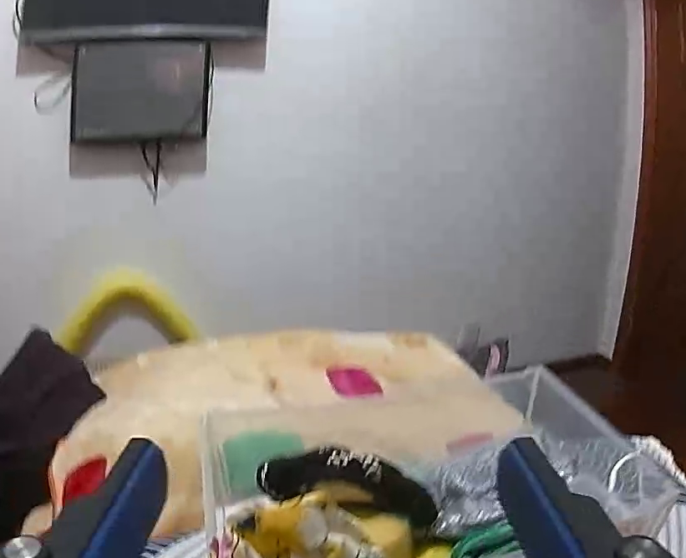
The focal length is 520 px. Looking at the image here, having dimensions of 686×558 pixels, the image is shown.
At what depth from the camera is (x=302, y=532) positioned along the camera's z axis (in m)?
0.202

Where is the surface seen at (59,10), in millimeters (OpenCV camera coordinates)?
(-792, -777, 1154)

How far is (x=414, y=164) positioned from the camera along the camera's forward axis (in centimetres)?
173.0

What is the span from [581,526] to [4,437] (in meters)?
0.832

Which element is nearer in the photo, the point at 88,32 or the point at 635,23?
the point at 88,32

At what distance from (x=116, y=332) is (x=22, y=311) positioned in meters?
0.319

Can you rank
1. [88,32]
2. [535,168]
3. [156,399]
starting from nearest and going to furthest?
[156,399], [88,32], [535,168]

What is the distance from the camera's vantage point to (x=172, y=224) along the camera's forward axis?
4.888 feet

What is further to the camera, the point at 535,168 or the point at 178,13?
the point at 535,168

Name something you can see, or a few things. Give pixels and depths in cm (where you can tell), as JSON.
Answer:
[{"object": "yellow floral cloth", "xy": [300, 545], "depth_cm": 20.1}, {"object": "green cord", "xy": [480, 545]}, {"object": "beige patterned quilt", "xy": [300, 381], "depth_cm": 83.9}]

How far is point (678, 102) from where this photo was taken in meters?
1.836

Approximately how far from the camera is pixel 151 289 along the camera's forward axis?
4.890 ft

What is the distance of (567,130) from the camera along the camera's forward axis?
1.949 m

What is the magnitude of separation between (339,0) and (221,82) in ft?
1.558

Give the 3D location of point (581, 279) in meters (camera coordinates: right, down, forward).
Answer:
(1.096, -0.008, 2.184)

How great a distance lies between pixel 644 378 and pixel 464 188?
1292 millimetres

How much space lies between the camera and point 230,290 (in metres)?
1.600

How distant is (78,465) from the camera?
57.0 centimetres
